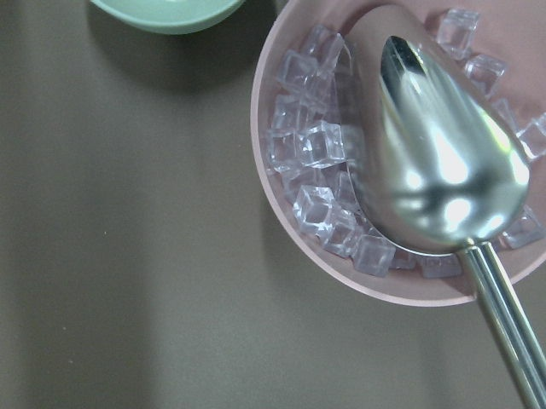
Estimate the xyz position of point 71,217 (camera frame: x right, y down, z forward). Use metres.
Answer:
(-0.147, 0.011, 0.286)

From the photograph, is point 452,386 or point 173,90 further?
point 452,386

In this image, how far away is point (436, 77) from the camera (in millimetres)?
216

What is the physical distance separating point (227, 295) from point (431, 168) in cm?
17.3

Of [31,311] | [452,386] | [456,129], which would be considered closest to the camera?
[456,129]

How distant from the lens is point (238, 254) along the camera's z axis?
0.30 meters

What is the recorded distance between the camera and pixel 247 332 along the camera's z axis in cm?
30.0

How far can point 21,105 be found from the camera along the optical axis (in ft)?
0.92

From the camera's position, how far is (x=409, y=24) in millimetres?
234

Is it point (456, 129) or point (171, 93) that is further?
point (171, 93)

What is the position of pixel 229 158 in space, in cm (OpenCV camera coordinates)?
(-3.4, -3.3, 29.6)

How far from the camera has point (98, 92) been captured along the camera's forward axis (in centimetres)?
28.5

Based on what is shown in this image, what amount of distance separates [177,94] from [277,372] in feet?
0.73

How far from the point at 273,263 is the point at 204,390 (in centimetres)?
10.9

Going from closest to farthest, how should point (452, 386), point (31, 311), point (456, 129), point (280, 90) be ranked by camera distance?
1. point (456, 129)
2. point (280, 90)
3. point (31, 311)
4. point (452, 386)

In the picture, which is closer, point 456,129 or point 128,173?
point 456,129

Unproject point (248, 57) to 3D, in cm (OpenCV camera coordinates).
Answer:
(-1.9, -10.9, 29.5)

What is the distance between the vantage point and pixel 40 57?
28.1 cm

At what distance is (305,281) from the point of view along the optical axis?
30.4 cm

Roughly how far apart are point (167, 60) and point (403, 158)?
0.18m

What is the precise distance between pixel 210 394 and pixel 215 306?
68mm

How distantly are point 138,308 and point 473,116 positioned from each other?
10.00 inches

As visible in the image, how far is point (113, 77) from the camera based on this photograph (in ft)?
0.94
